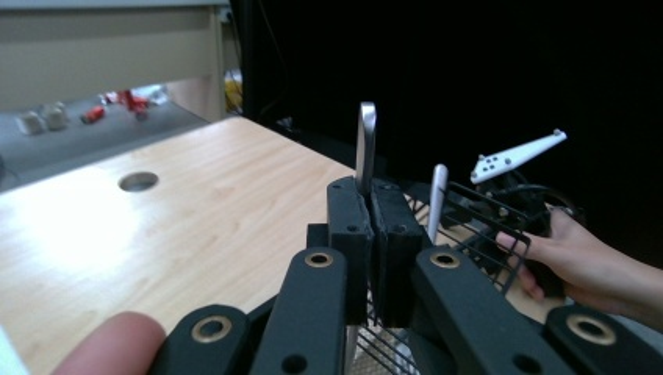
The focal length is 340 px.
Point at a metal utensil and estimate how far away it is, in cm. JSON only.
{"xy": [365, 147], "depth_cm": 9.7}
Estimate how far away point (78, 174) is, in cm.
47.0
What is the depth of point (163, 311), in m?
0.312
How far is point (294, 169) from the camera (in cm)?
53.5
